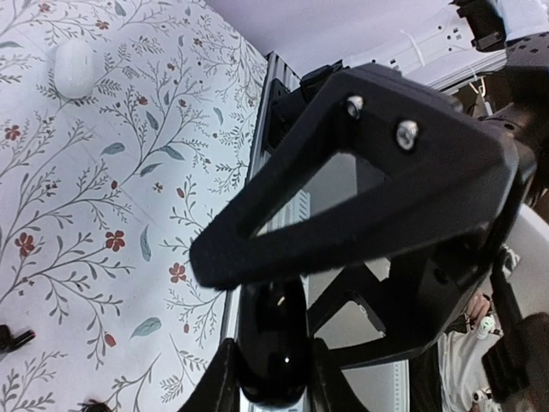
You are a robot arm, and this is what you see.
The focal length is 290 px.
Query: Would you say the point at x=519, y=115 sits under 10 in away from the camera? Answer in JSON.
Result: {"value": true}
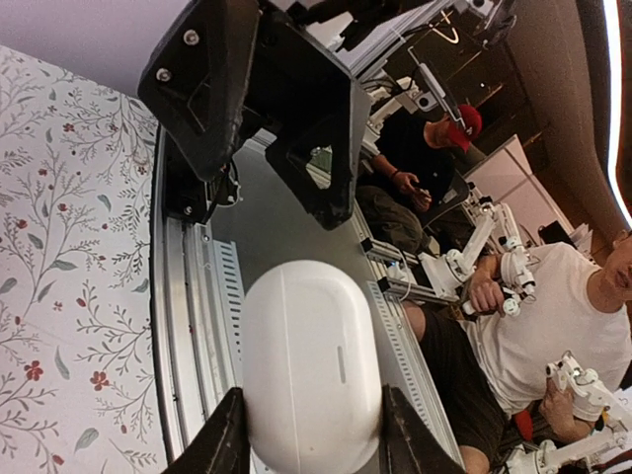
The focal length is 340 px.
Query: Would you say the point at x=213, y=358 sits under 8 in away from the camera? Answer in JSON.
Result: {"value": false}
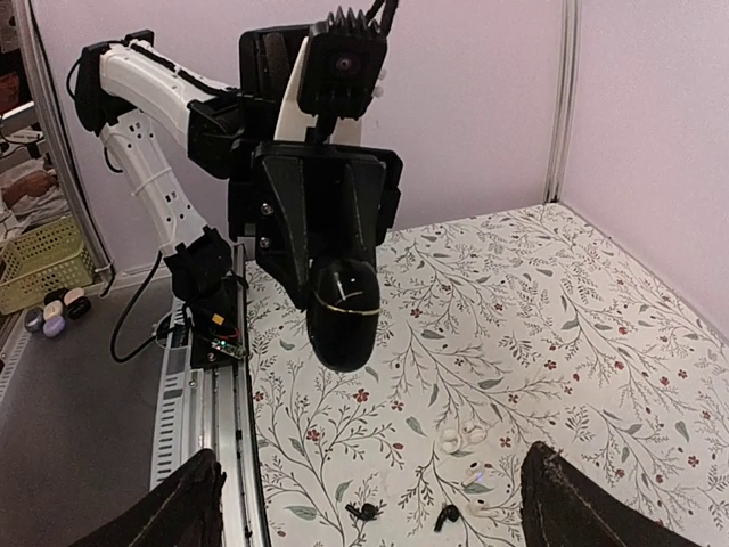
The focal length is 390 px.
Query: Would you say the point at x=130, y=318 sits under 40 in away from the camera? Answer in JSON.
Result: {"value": true}
